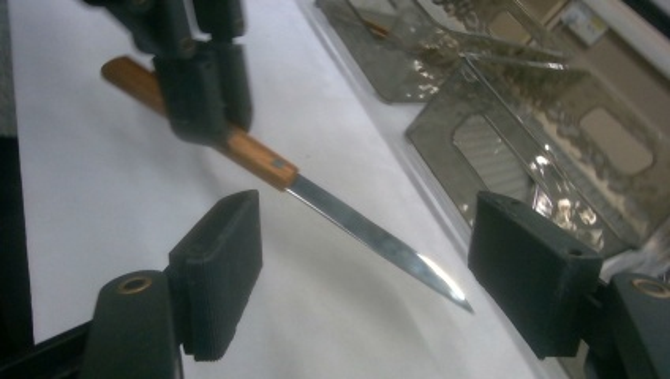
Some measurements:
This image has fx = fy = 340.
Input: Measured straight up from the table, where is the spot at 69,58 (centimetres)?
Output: 0.0 cm
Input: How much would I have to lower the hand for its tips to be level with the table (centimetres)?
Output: 7.3 cm
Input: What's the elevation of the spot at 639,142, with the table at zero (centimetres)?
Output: 6.4 cm
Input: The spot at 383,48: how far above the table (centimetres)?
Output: 3.3 cm
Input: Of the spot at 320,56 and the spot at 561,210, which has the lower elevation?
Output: the spot at 320,56
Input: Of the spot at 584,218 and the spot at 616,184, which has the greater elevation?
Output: the spot at 584,218
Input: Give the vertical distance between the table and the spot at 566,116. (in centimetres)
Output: 3.2 cm
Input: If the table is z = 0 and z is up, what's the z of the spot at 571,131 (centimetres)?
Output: 2.4 cm
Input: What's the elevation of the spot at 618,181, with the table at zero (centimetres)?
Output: 2.4 cm
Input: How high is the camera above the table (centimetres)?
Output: 15.3 cm
